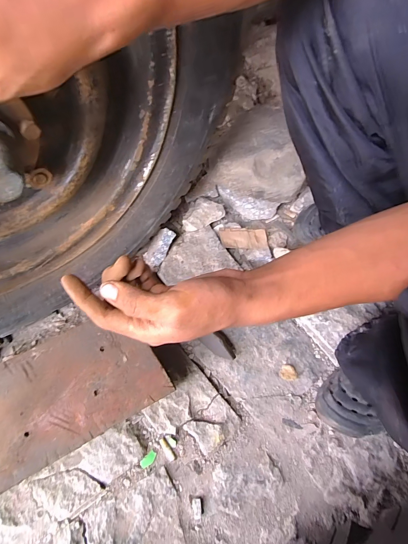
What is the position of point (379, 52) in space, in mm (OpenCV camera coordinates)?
(165, -205, 308)

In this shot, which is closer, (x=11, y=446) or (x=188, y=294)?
(x=188, y=294)

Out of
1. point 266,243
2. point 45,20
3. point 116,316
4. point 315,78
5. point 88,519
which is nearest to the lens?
point 45,20

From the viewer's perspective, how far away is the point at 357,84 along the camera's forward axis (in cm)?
32.1

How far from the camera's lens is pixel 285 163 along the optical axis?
1.936 ft

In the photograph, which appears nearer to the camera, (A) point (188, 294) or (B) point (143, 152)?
(A) point (188, 294)

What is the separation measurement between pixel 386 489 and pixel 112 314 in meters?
0.512

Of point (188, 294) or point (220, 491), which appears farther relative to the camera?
point (220, 491)

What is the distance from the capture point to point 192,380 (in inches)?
19.13

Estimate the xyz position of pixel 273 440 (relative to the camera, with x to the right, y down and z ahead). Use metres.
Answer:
(0.114, 0.281, 0.460)

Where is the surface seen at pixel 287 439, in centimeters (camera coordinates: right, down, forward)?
(13.6, 27.8, 46.0)

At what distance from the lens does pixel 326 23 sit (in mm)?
299

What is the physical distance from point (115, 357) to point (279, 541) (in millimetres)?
357

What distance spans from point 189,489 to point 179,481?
18 millimetres

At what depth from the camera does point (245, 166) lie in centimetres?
59.5

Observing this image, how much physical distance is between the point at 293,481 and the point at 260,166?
55.3 centimetres

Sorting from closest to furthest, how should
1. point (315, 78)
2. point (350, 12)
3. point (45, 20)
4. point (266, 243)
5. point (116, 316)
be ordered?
point (45, 20), point (116, 316), point (350, 12), point (315, 78), point (266, 243)

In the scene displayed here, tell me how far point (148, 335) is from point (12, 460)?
311mm

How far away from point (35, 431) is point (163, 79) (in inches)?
18.57

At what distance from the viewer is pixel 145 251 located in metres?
0.618

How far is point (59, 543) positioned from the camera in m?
0.379

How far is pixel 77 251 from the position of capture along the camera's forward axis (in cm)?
46.6

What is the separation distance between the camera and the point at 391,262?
249 millimetres
